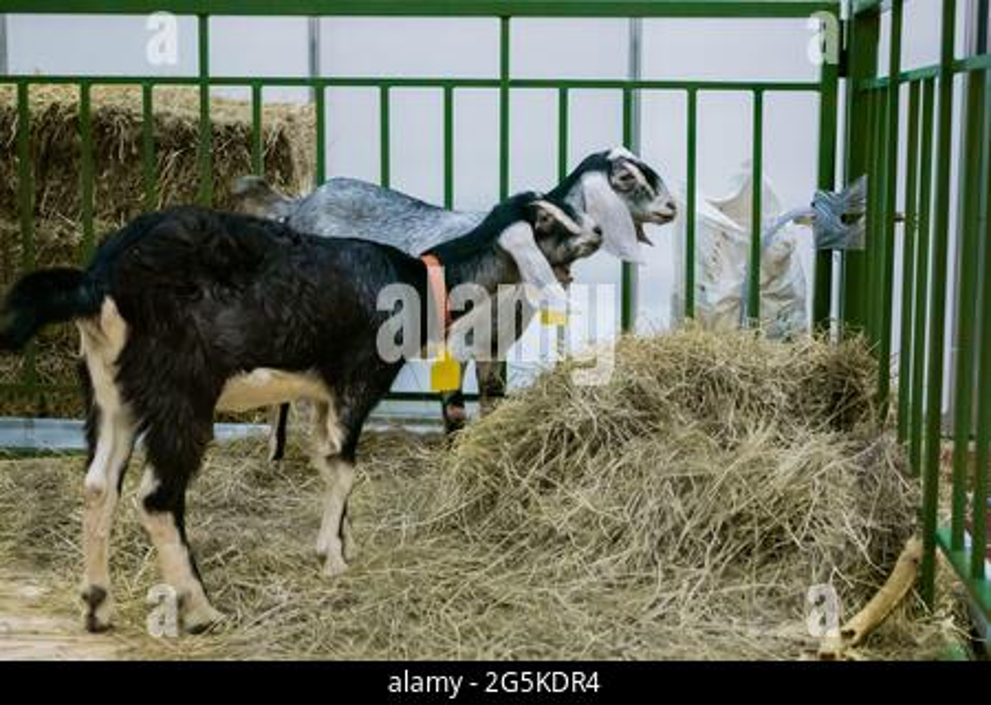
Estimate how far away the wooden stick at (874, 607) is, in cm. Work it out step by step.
Edges: (922, 540), (820, 659)
True size ≈ 36.2 cm
Size in pixels = √((922 - 820)² + (659 - 540)²) = 157 px
Focal length ≈ 1520 px
Distance from the camera = focal length · true size / size in pixels = 1520 · 36.2 / 157 = 350.5 cm
